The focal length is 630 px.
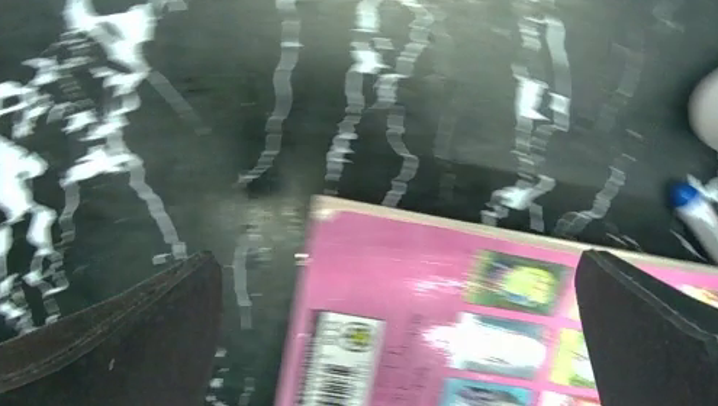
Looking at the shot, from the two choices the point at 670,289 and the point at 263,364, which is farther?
the point at 263,364

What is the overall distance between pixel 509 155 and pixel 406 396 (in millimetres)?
101

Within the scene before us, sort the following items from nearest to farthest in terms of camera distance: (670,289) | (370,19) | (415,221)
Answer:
1. (670,289)
2. (415,221)
3. (370,19)

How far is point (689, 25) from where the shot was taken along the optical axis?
23.8 cm

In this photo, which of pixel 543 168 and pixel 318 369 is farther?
pixel 543 168

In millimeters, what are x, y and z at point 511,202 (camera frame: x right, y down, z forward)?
(63, 0, 253)

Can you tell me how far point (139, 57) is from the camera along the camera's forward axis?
23.6 centimetres

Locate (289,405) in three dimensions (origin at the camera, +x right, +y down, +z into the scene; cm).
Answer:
(-2.3, 6.8, 21.6)

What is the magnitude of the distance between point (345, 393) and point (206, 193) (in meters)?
0.094

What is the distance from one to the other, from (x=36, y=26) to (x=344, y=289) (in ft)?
0.480

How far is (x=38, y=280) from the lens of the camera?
256mm

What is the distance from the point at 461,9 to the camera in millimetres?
234

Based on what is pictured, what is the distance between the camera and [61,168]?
24.6 cm

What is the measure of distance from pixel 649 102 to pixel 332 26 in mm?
130

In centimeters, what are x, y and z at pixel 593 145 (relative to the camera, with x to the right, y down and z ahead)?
(9.6, -2.3, 24.8)

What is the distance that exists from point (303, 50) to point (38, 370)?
174mm

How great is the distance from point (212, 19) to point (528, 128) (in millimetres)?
128

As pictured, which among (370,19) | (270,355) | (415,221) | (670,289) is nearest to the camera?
(670,289)

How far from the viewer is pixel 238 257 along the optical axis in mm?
256

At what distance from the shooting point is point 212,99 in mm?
241

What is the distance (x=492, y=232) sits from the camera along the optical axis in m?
0.204

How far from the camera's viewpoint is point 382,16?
23.5cm

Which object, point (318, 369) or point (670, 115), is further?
point (670, 115)
